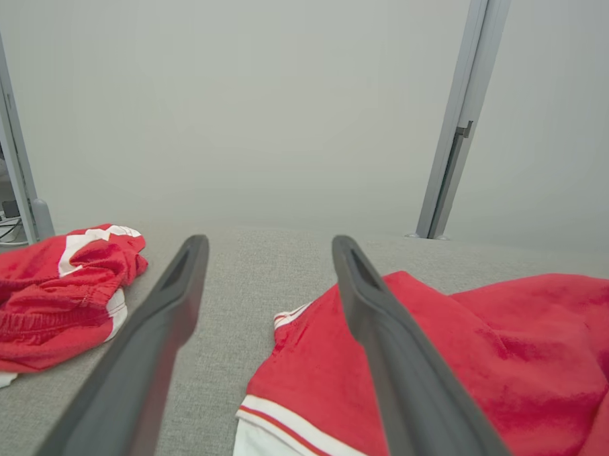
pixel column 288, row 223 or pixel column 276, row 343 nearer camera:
pixel column 276, row 343
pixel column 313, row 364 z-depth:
23.9 centimeters
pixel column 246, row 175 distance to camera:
74.2 centimeters
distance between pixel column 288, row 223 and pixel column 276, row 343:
53.6 centimeters
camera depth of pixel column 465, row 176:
72.4 centimeters
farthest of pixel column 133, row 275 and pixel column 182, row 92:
pixel column 182, row 92
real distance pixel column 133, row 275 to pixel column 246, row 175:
45.8 centimeters
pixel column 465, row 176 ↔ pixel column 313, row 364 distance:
62.8 centimeters
